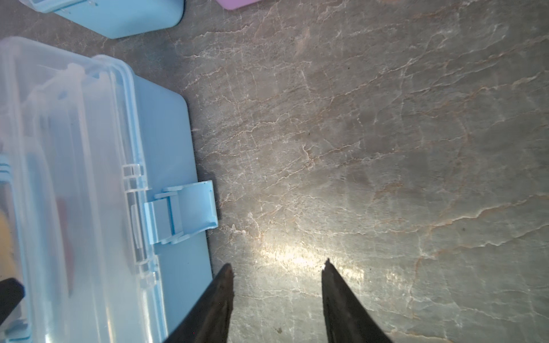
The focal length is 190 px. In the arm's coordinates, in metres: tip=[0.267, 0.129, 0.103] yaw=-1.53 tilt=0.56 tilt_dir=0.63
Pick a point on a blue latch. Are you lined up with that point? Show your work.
Blue latch: at (181, 213)
Going straight down, the gripper lands at: (308, 223)
Offset right in the image ≈ -0.107 m
Offset up in the image ≈ 0.010 m
Image right, in the arm's axes = (cos(yaw), sin(yaw)) = (cos(-1.53), sin(-1.53)) = (0.041, -0.999)
Image up, in the arm's axes = (-sin(yaw), cos(yaw)) = (0.999, 0.041)
Move = offset right × image right + offset up × image up = -0.107 × (0.041, -0.999) + 0.010 × (0.999, 0.041) = (0.006, 0.107) m
New position = tip + move = (0.267, 0.129) + (0.006, 0.107) = (0.273, 0.236) m
Distance to move = √(0.006² + 0.107²) = 0.107 m
Lined up (within 0.02 m)? 0.107 ≥ 0.02, so no
